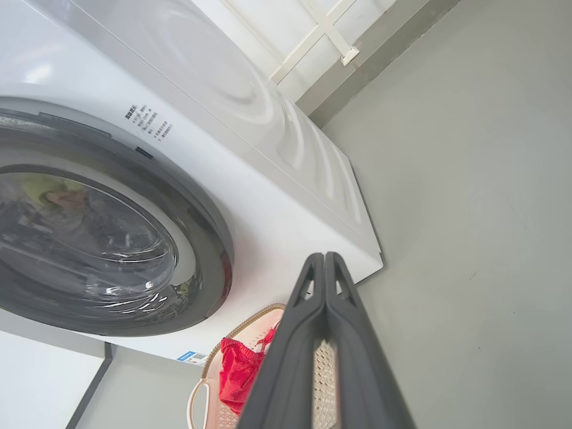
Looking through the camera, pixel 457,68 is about 66.6 cm away.
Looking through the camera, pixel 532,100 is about 46.9 cm away.
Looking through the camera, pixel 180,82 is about 37.3 cm away.
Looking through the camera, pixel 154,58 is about 36.3 cm away.
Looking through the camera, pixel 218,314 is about 60.1 cm away.
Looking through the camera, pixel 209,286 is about 48.2 cm away.
